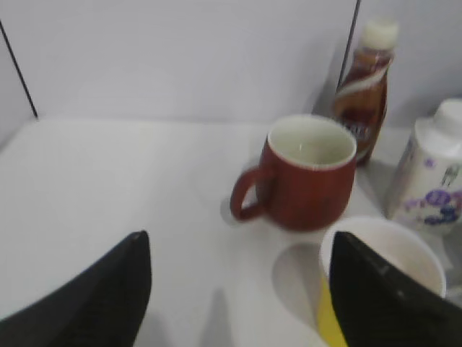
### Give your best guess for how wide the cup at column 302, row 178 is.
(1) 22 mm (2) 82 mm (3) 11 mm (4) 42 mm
2

